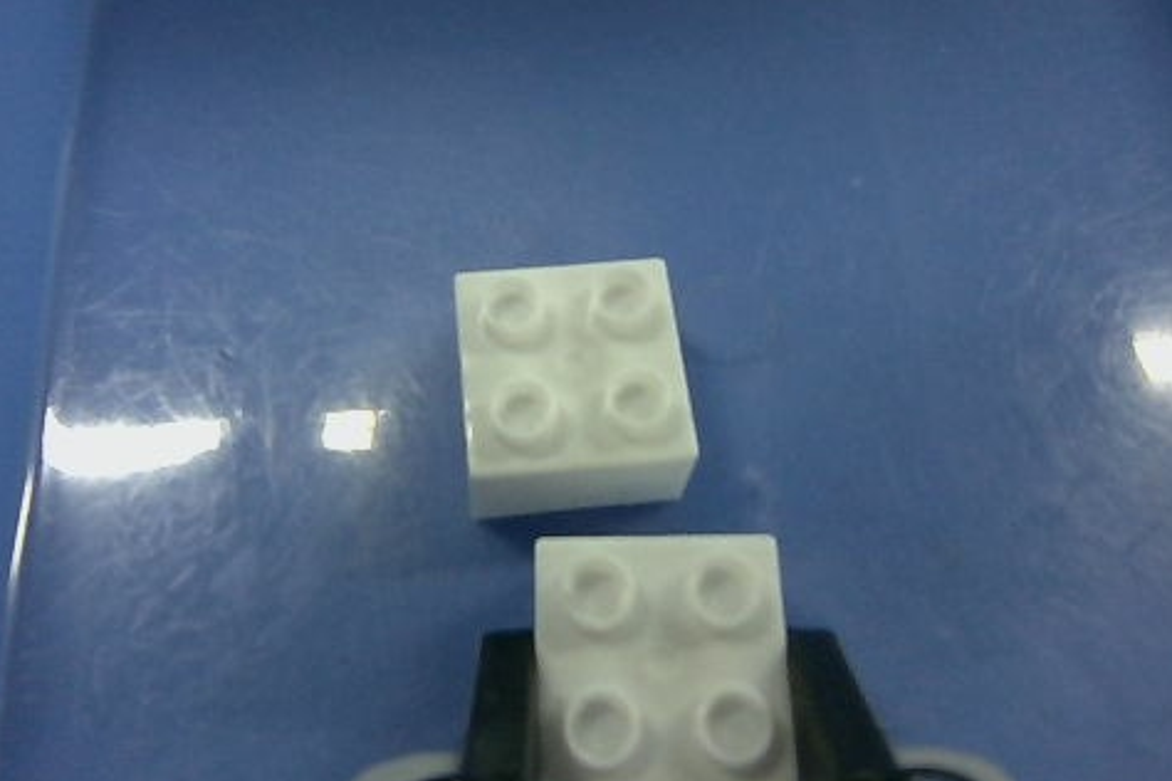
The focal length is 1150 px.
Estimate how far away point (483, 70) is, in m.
0.211
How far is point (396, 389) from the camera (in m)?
0.181
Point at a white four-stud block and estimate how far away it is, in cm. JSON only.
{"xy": [572, 364], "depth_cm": 16.3}
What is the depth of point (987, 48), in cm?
22.0
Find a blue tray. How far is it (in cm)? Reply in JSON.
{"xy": [928, 18], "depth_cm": 22.2}
